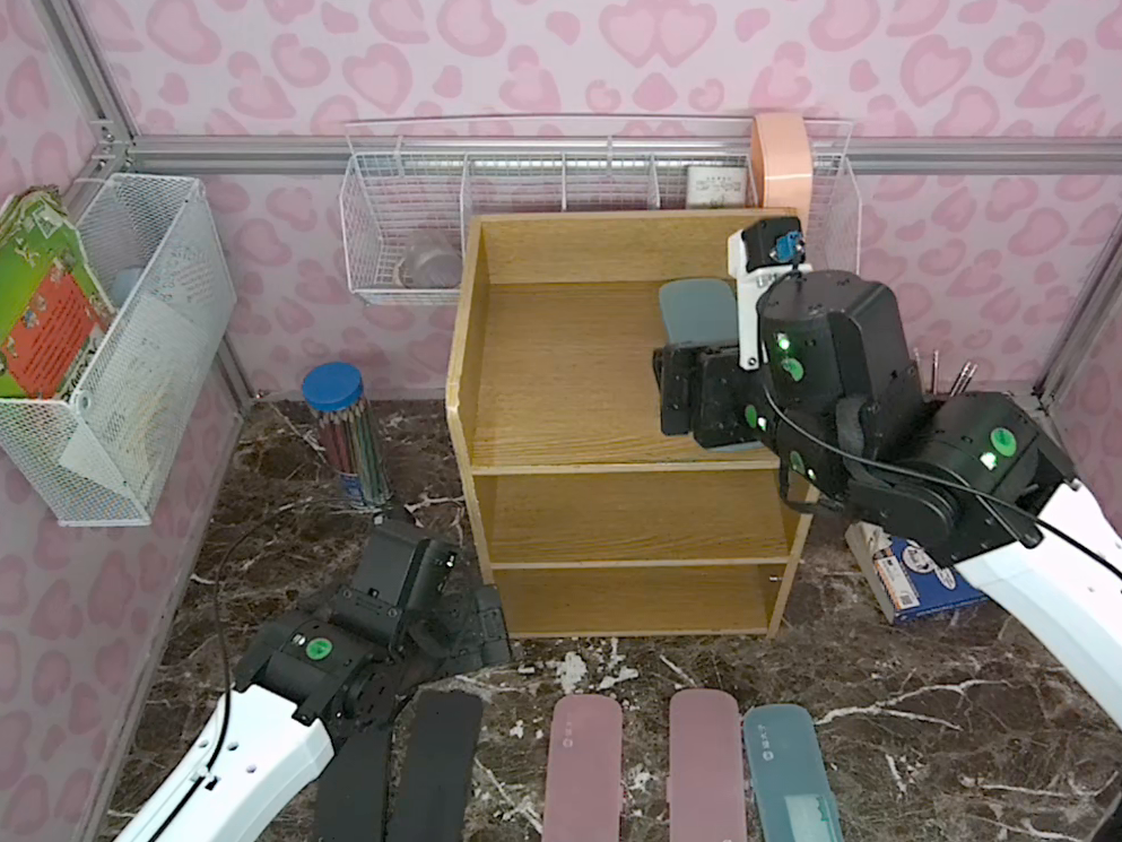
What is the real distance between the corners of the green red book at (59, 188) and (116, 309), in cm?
13.0
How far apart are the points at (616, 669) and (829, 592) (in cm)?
27.7
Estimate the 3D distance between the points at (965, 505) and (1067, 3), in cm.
73.8
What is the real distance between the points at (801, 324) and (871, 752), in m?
0.63
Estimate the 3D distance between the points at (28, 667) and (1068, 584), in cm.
91.2
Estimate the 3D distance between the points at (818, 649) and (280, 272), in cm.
83.2
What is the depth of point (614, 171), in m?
0.96
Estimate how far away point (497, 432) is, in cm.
76.0
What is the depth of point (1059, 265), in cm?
111.9
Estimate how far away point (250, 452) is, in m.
1.18
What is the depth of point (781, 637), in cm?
98.4
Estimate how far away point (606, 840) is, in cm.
83.7
